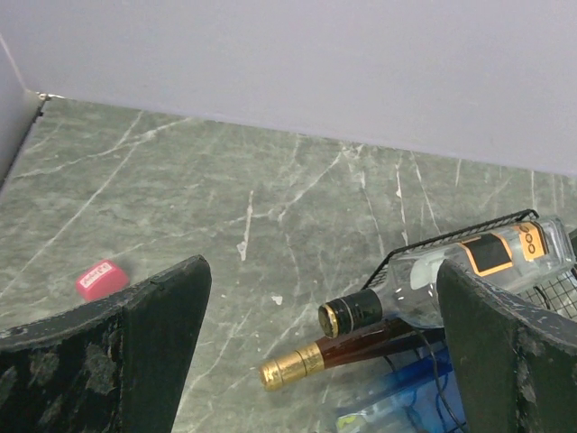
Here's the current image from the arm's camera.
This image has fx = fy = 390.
How far are you from the brown bottle seen at x=353, y=347? Measure from the fingertips.
=> 28 centimeters.
